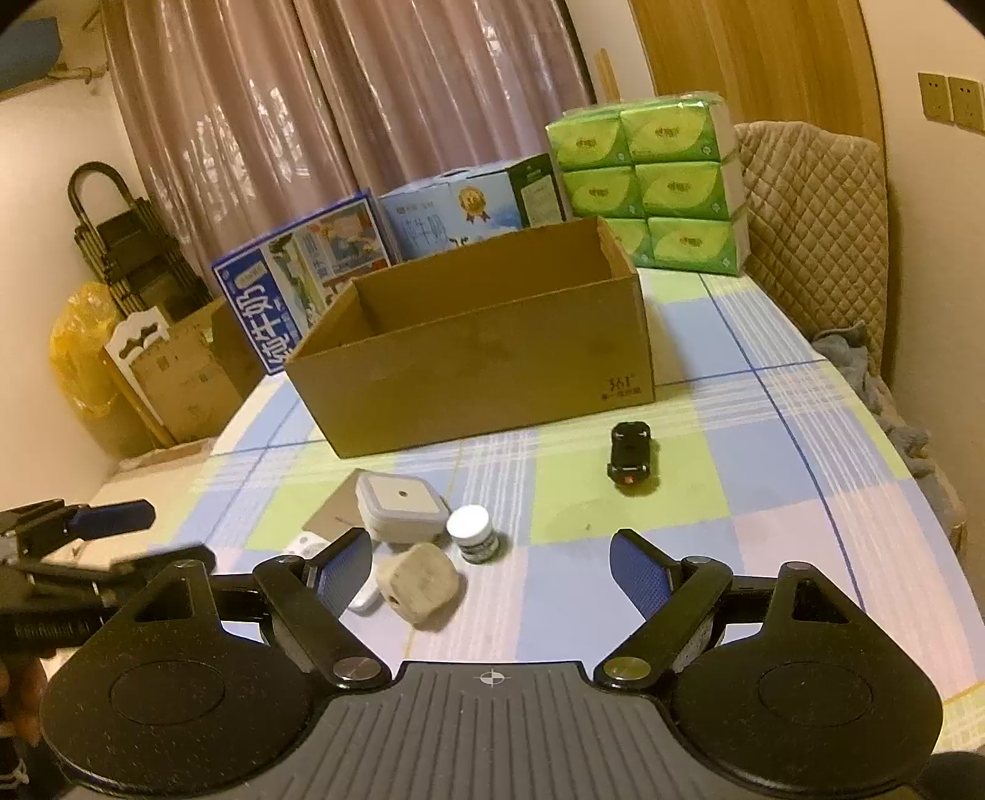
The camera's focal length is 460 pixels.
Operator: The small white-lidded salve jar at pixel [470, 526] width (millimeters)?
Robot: 28 millimeters
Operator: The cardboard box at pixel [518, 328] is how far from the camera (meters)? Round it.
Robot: 0.37 meters
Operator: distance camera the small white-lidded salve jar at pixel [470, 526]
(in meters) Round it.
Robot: 0.32 meters
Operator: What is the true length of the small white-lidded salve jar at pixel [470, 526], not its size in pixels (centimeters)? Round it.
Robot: 4 centimeters
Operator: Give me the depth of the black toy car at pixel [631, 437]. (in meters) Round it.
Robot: 0.36 meters
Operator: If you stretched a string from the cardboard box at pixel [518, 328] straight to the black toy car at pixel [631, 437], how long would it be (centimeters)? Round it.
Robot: 13 centimeters
